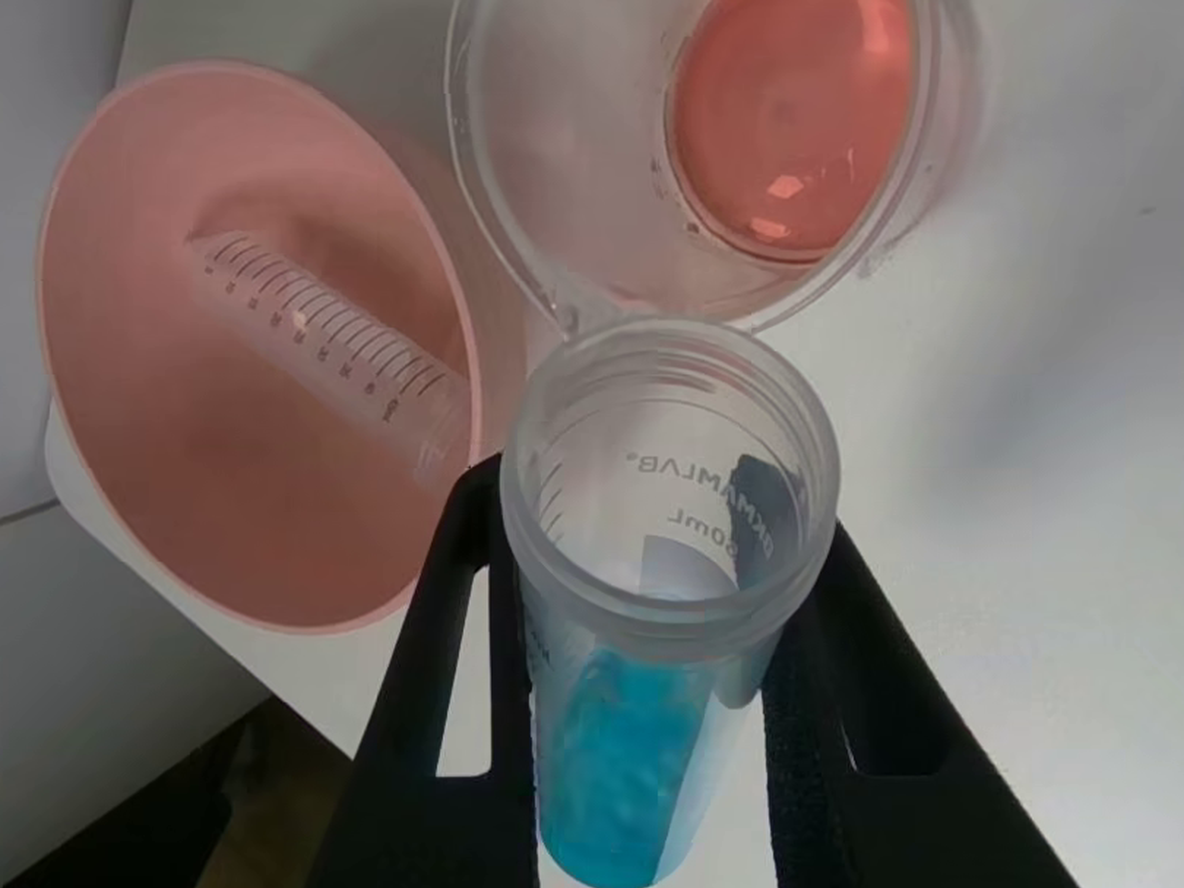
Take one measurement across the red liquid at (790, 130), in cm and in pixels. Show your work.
Real span ≈ 5.9 cm
Endpoints: (671, 130), (905, 130)
Span in pixels = 905 − 671 = 234 px
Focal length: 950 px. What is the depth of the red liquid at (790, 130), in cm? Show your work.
Depth = focal length × real span ÷ span in pixels = 950 × 5.9 ÷ 234 = 24.0 cm
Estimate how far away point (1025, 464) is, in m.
0.243
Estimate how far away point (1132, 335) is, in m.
0.223
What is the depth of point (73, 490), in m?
0.417
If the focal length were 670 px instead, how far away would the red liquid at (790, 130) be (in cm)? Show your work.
Depth = focal length × real span ÷ span in pixels = 670 × 5.9 ÷ 234 = 16.9 cm
